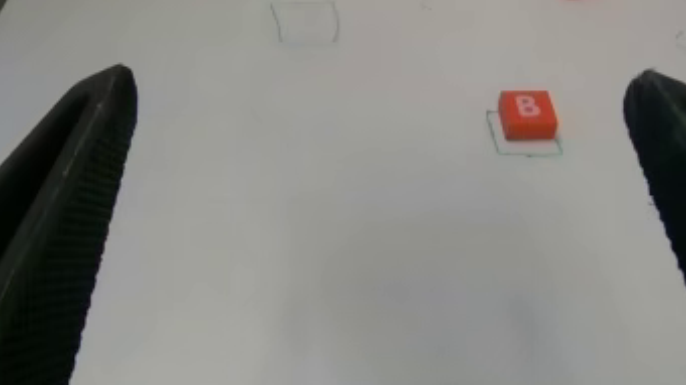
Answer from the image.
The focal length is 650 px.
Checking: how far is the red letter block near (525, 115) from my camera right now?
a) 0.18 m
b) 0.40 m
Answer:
b
